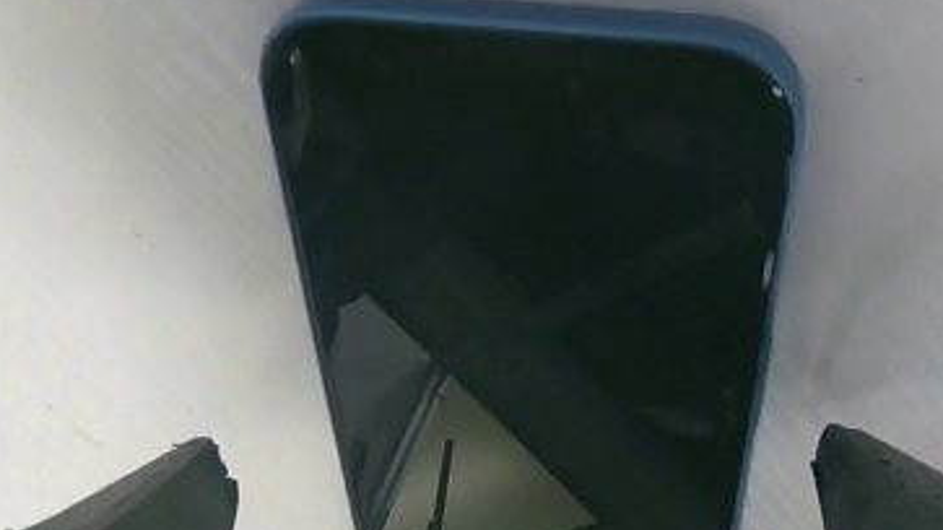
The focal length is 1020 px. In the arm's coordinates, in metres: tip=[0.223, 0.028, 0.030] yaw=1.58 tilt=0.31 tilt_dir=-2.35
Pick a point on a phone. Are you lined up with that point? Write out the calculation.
Phone: at (531, 242)
Where the gripper would land: (544, 390)
Offset right in the picture ≈ -0.002 m
Offset up in the picture ≈ 0.028 m
Picture right, in the arm's axes = (cos(yaw), sin(yaw)) = (cos(1.58), sin(1.58)) = (-0.009, 1.000)
Picture up, in the arm's axes = (-sin(yaw), cos(yaw)) = (-1.000, -0.009)
Move = offset right × picture right + offset up × picture up = -0.002 × (-0.009, 1.000) + 0.028 × (-1.000, -0.009) = (-0.028, -0.002) m
New position = tip + move = (0.223, 0.028) + (-0.028, -0.002) = (0.195, 0.026) m
Length of the move = √((-0.028)² + (-0.002)²) = 0.028 m
Lined up (within 0.02 m)? 0.028 ≥ 0.02, so no
